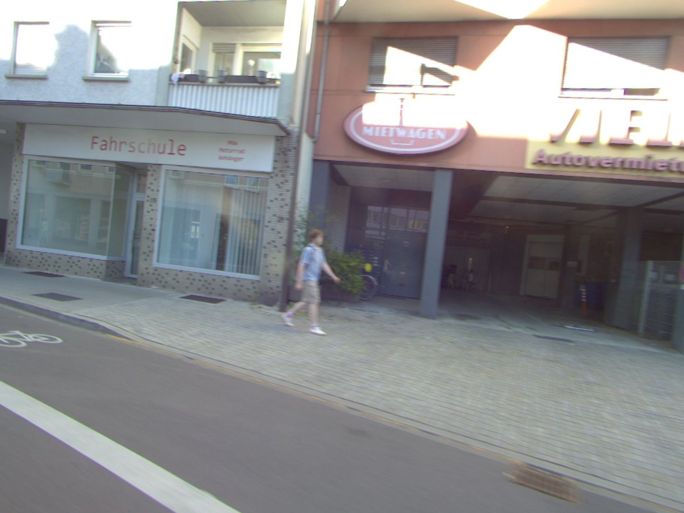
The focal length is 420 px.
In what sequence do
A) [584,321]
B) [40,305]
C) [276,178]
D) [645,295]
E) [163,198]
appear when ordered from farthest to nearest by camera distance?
[584,321], [645,295], [163,198], [276,178], [40,305]

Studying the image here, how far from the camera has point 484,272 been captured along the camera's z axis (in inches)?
955

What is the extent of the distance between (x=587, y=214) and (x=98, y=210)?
16.5 meters

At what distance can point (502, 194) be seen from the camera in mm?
12948

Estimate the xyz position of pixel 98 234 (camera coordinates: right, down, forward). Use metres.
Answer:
(-8.13, -0.72, 13.81)

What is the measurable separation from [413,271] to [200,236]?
7027mm

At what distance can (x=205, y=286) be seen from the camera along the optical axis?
10.0m

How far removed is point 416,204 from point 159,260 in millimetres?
8277

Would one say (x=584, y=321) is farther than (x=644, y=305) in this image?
Yes

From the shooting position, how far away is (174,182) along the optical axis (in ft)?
35.4

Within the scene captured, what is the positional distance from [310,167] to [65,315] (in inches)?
248

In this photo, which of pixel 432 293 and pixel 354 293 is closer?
pixel 432 293

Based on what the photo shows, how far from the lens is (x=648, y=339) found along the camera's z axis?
11.2 meters

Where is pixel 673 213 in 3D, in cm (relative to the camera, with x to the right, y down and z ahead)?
(992, -123, 1304)

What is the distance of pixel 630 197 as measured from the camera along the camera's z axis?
11485 mm

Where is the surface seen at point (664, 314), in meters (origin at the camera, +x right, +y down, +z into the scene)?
(7.75, 1.35, 10.41)

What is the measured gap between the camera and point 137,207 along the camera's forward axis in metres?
11.4

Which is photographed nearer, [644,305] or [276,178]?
[276,178]

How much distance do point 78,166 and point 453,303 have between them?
502 inches

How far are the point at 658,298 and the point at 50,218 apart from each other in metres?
16.5

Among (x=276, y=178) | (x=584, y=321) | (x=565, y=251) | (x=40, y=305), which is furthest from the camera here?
(x=565, y=251)

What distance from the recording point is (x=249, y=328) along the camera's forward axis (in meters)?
7.26

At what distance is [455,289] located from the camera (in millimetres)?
21516
